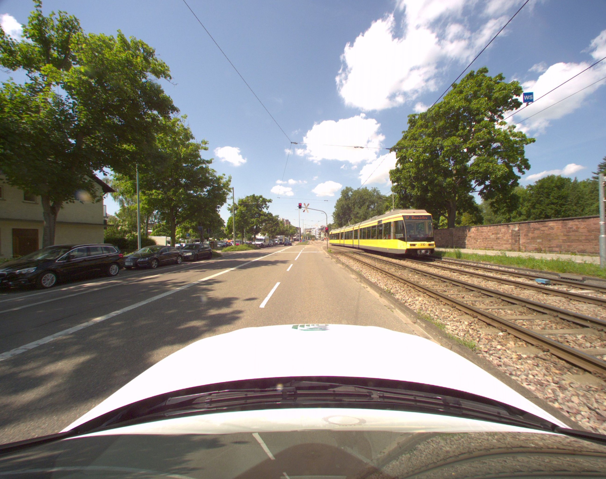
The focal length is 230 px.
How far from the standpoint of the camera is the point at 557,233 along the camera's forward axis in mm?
13358

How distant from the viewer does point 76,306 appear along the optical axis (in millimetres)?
5537

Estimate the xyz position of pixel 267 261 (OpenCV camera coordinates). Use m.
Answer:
(-2.91, 1.65, 16.51)

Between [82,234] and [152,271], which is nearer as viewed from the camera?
[152,271]

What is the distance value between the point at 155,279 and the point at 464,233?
24.3 m

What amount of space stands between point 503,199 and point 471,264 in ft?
56.8

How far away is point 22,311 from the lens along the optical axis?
210 inches

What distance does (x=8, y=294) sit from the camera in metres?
7.75

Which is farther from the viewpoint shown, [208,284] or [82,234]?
[82,234]

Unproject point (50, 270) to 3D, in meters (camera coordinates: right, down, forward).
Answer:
(-9.91, 1.25, 8.74)

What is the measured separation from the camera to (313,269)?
11.5m

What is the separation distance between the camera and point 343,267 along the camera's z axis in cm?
1271

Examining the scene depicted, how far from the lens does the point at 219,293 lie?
6.48 metres

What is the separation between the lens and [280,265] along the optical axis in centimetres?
1385

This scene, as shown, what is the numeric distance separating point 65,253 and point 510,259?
20.2 metres

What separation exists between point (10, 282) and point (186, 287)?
19.9 ft

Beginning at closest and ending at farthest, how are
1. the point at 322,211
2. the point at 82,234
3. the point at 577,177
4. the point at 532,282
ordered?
the point at 532,282, the point at 82,234, the point at 322,211, the point at 577,177

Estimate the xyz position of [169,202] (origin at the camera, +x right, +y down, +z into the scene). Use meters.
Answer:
(-12.03, -3.07, 19.80)

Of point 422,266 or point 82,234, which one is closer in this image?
point 422,266

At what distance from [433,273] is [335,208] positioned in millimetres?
67406

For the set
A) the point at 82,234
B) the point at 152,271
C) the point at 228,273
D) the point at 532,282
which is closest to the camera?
the point at 532,282

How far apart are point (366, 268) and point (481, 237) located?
14.0 meters

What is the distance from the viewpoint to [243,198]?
42052 millimetres
